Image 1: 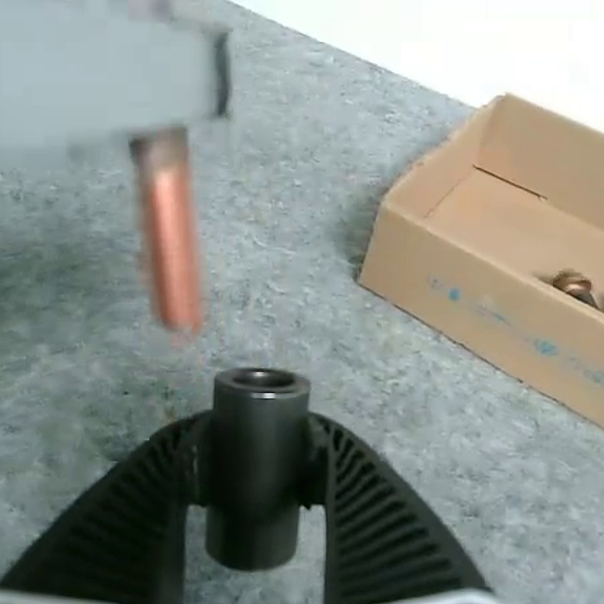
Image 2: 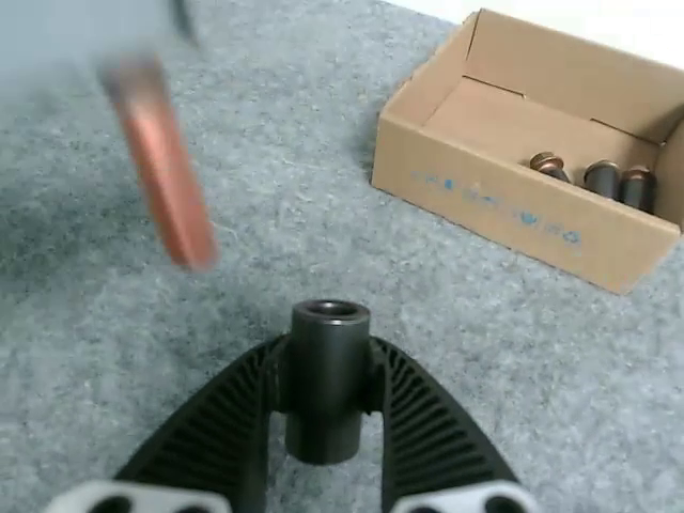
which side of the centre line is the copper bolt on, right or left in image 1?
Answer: Left.
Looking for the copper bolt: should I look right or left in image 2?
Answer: Left.
